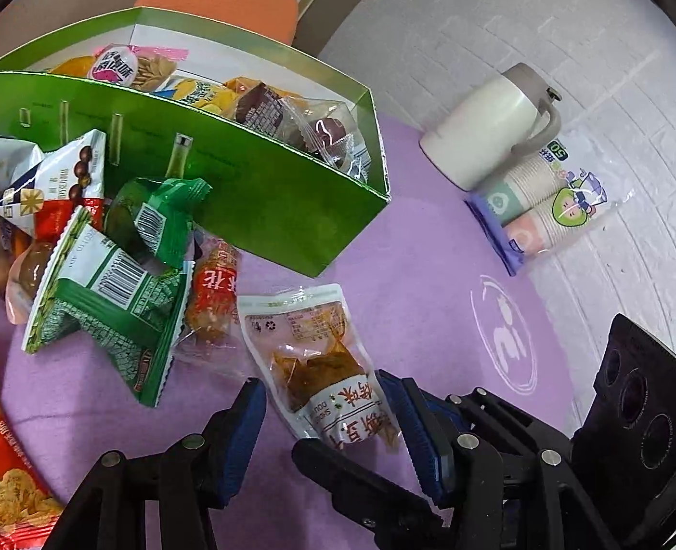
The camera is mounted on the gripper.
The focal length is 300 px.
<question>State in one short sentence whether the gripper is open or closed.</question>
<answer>The gripper is open.</answer>
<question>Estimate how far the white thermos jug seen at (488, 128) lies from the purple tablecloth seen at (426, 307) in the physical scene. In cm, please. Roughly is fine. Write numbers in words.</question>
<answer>Thirty-five centimetres.</answer>
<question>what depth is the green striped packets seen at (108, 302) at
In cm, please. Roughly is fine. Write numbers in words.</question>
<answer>Seven centimetres.</answer>
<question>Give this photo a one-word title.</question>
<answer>Snacks</answer>
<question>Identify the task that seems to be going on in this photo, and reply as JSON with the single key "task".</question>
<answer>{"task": "picking up packaged snacks from a table, possibly to sort them into a box"}</answer>
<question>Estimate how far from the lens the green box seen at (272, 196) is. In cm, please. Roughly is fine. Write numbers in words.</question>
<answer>Thirteen centimetres.</answer>
